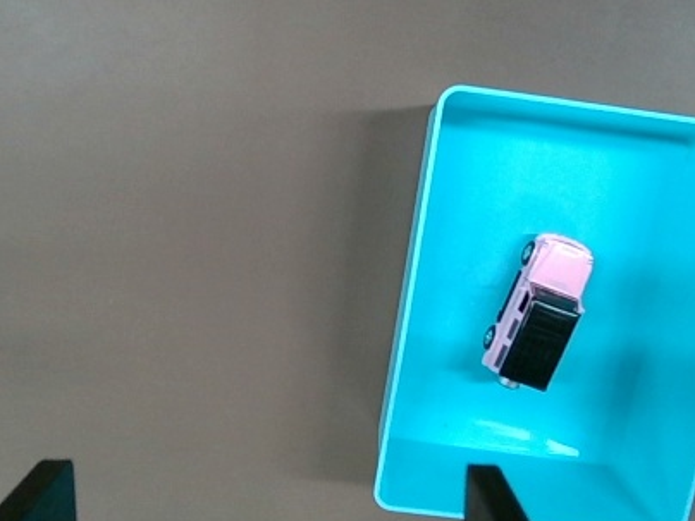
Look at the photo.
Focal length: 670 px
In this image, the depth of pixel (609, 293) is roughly 59 centimeters.
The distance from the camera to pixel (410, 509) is 51 centimeters.
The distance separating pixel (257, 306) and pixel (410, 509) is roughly 21 centimeters.
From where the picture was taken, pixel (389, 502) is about 52 centimeters away.
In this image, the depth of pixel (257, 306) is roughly 58 centimeters.
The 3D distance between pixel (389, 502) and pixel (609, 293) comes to 26 centimeters.
